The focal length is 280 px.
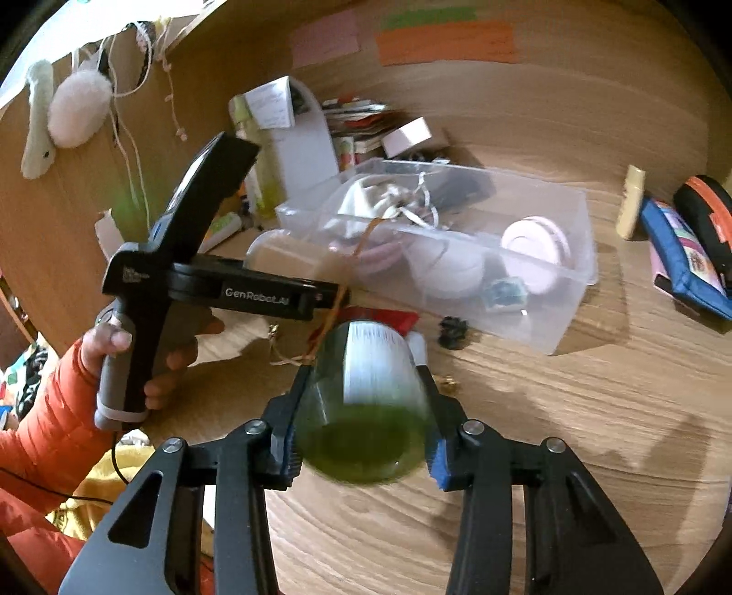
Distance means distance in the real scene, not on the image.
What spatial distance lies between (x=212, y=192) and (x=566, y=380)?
24.9 cm

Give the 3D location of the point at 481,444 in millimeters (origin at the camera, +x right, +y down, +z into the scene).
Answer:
(33, 39, 66)

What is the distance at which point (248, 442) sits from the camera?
68 mm

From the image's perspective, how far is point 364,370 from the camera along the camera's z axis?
0.084 m

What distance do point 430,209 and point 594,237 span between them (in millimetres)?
228

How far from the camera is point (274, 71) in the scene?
15.62 inches

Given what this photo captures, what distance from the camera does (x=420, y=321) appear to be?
0.215m

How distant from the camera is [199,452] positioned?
0.066 metres

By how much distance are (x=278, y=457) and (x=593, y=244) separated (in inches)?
8.02

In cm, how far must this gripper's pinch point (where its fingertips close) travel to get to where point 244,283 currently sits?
7.8

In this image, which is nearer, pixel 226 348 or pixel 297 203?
pixel 226 348

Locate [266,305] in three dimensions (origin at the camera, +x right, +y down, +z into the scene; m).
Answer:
(-0.051, 0.001, 0.146)

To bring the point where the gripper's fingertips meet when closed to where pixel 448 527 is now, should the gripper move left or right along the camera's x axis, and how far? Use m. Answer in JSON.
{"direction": "right", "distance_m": 0.042}

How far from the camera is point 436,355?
0.189 m

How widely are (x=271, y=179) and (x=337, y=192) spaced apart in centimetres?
20.5

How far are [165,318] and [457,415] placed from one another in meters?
0.163

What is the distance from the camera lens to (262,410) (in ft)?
0.577

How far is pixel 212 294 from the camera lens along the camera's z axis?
130 millimetres

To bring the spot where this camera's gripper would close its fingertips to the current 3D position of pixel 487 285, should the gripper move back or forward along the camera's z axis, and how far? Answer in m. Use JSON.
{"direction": "forward", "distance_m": 0.038}

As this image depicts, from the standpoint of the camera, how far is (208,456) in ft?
0.214

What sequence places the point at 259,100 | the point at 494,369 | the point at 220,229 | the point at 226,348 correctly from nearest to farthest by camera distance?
1. the point at 494,369
2. the point at 226,348
3. the point at 259,100
4. the point at 220,229

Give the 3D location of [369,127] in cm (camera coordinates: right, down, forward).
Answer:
(1.1, -23.5, 32.3)

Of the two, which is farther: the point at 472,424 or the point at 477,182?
the point at 477,182

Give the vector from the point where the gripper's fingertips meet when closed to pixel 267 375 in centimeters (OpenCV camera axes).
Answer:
(-7.2, 1.7, 7.0)

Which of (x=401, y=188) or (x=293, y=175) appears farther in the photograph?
(x=293, y=175)

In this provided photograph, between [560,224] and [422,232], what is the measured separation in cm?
18.4

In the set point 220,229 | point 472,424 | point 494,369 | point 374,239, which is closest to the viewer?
point 472,424
